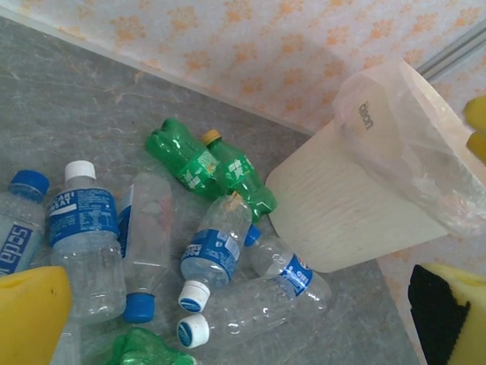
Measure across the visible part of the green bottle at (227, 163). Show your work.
Actual size ≈ 15.7 cm
Endpoints: (206, 133), (263, 214)
Apparent size = √((263 − 206)² + (214 − 133)²) = 99 px
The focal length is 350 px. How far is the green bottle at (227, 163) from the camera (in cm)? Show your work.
Distance from the camera = focal length × actual size / apparent size = 350 × 15.7 / 99 = 55.5 cm
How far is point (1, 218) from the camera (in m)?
0.28
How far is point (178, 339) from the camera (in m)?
0.38
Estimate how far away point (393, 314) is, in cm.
69.5
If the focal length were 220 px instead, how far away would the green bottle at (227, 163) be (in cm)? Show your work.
Distance from the camera = focal length × actual size / apparent size = 220 × 15.7 / 99 = 34.9 cm
